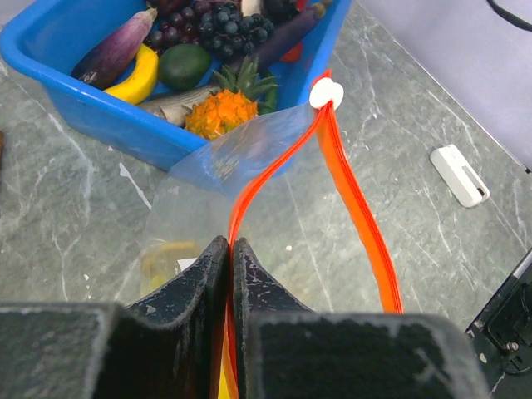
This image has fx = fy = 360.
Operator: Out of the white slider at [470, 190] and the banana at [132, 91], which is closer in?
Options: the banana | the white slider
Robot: the banana
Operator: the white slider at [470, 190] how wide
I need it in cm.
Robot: 5 cm.
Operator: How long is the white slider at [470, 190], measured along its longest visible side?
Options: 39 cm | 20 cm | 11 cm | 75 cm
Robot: 11 cm
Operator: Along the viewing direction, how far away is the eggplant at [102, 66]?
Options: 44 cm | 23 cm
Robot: 44 cm
